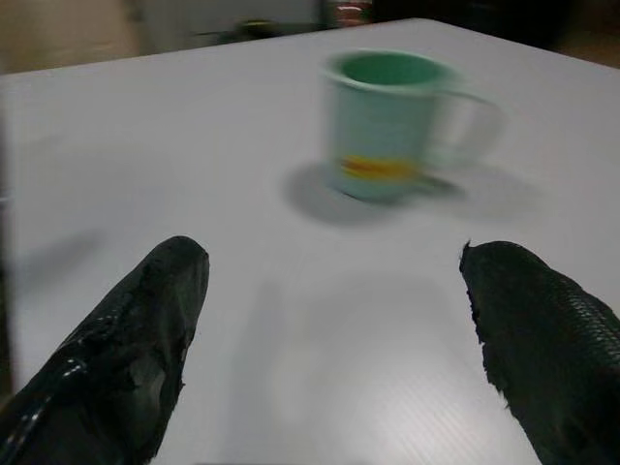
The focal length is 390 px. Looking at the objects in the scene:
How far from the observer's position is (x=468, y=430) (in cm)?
15.9

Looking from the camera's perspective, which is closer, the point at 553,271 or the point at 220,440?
the point at 553,271

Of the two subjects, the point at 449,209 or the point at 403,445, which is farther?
the point at 449,209

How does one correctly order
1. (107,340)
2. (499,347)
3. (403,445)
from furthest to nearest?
(403,445) → (499,347) → (107,340)

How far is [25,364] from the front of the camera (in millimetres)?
182

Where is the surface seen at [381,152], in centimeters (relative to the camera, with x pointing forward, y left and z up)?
(24.2, -4.4, 4.6)

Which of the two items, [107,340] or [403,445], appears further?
[403,445]

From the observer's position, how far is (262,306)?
205mm

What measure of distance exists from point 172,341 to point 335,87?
0.634 feet

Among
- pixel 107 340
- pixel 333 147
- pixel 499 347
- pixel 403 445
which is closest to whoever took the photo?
pixel 107 340

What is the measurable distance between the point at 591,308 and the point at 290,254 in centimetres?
18.0

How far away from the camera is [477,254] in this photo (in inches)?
3.56

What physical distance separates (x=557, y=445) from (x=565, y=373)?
0.014 m

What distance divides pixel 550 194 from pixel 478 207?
0.058 m

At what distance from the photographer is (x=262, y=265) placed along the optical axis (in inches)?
8.93

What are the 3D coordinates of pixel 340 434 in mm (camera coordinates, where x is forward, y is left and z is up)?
(159, -12, -84)

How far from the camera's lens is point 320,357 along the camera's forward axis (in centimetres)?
18.4

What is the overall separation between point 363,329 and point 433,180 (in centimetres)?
14.6

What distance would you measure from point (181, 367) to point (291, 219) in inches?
7.23

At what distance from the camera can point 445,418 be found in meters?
0.163

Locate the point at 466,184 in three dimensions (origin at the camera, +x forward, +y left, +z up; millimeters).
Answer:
(290, -115, 32)

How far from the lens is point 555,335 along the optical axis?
2.57 inches

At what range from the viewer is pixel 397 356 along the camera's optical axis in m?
0.184
